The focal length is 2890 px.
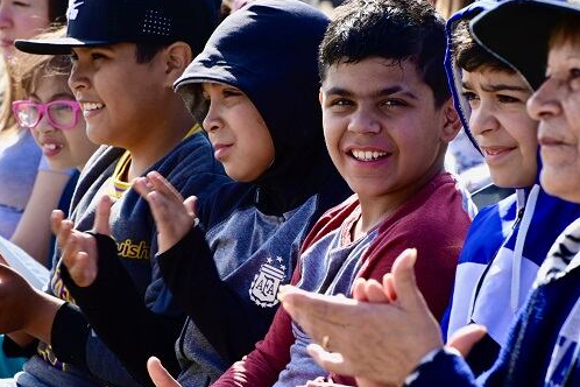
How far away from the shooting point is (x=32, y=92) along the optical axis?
7.73 metres

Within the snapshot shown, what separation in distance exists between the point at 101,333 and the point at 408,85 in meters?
0.98

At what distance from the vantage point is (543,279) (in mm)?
4243

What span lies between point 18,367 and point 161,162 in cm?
84

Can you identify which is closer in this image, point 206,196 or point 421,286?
point 421,286

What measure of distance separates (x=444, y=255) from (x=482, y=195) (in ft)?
4.30

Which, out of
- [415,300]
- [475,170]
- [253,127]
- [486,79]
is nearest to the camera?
[415,300]

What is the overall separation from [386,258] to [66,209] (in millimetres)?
2449

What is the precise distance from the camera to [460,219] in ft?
17.7

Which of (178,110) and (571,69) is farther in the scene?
(178,110)

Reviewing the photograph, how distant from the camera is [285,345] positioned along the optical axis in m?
5.65

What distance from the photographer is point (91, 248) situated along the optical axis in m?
6.11

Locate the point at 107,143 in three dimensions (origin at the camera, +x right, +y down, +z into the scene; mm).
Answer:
(-430, -117, 6824)

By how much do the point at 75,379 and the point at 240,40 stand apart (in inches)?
38.2

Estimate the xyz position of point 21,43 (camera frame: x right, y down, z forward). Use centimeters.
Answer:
(-65, -36, 704)

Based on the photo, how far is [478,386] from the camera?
3838mm

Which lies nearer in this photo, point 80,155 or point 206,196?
point 206,196

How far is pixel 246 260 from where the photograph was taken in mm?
6073

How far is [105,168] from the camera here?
7.31 meters

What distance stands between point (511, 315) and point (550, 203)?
232 millimetres

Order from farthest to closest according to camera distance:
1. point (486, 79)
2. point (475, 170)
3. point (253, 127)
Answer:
point (475, 170) > point (253, 127) > point (486, 79)

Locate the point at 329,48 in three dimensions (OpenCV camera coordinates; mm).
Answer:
(76, -282, 5629)

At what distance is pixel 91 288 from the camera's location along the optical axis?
19.9 feet
